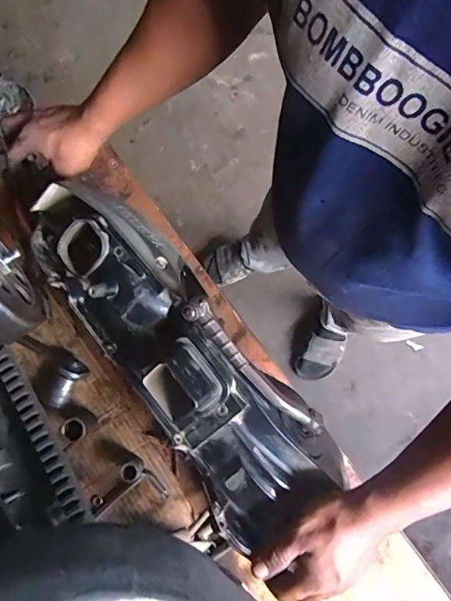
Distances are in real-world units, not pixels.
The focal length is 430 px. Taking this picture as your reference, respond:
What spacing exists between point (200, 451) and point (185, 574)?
0.31 m

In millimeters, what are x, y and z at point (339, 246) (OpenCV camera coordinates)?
(91, -43, 343)

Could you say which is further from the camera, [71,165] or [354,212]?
[71,165]

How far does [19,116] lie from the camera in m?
0.52

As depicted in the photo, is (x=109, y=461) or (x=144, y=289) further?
(x=109, y=461)

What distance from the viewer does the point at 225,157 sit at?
4.516 ft

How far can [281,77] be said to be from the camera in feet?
4.37

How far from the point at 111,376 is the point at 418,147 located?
474 millimetres

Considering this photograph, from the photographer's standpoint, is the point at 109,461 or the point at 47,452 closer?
the point at 47,452

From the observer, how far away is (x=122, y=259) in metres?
0.44

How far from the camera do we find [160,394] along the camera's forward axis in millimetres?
393

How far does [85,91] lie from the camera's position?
1606 millimetres

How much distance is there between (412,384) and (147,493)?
3.116 feet

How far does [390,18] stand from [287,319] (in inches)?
44.39

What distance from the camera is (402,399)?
1.24m

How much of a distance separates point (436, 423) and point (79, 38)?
165.6cm

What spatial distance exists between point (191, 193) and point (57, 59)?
0.68 meters

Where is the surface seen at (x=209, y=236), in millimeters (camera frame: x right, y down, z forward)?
(-50, -206, 1372)

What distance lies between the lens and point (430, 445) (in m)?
0.38

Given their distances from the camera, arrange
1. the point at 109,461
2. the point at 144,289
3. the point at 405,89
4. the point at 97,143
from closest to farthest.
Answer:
1. the point at 405,89
2. the point at 144,289
3. the point at 97,143
4. the point at 109,461

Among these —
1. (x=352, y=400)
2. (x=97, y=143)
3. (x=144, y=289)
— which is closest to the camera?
(x=144, y=289)

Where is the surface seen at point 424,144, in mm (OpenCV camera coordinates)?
(109, -85, 233)

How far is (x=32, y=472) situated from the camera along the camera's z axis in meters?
0.37
